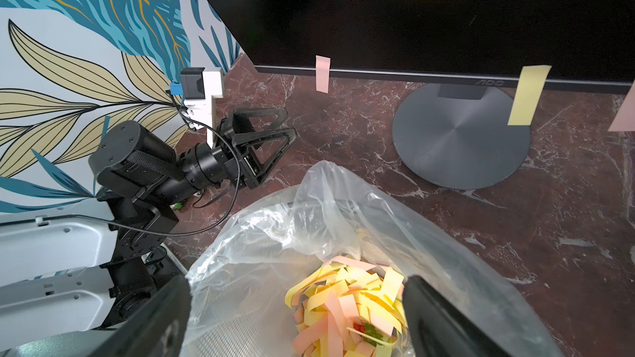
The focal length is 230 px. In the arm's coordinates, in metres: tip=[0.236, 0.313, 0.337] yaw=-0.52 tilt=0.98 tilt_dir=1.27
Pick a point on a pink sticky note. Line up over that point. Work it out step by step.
Pink sticky note: at (320, 60)
Where the gripper would land: (357, 287)
Gap right in the image ≈ -0.007 m
Gap up in the image ≈ 0.250 m
Image right, in the arm's axes = (cos(yaw), sin(yaw)) = (cos(-0.52), sin(-0.52)) = (0.868, -0.497)
Image up, in the arm's axes = (-sin(yaw), cos(yaw)) = (0.497, 0.868)
Move = gap right × image right + gap up × image up = -0.007 × (0.868, -0.497) + 0.250 × (0.497, 0.868) = (0.118, 0.220) m
Target = tip + move = (0.236, 0.313) + (0.118, 0.220) = (0.354, 0.533) m
Distance to move = √(0.118² + 0.220²) = 0.250 m
Lined up already (within 0.02 m)? 0.250 ≥ 0.02, so no
